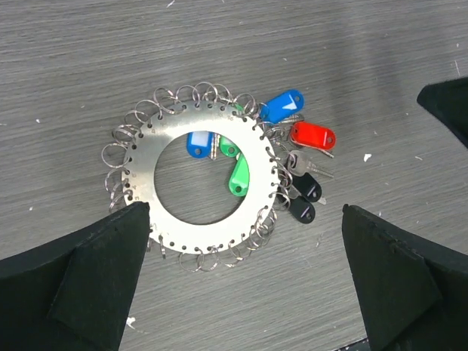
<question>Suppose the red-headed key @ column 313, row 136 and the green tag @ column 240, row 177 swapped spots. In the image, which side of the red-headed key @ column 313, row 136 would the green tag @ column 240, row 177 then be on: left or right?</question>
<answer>right</answer>
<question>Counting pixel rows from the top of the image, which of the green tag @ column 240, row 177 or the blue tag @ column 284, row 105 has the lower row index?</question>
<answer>the blue tag</answer>
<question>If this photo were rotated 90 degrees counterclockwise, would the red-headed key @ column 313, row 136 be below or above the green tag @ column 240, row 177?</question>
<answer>above</answer>
